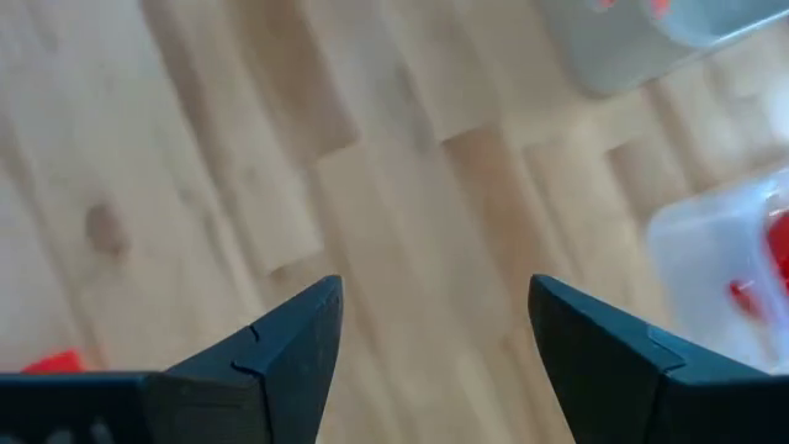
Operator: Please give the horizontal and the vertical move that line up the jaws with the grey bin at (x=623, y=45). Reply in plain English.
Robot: 9.8 cm to the right and 6.9 cm up, roughly.
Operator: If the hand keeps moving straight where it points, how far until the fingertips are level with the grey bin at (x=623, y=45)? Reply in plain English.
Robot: Still 11.8 cm.
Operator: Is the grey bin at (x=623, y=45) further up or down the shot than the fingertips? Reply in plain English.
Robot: The grey bin at (x=623, y=45) is further up in the shot.
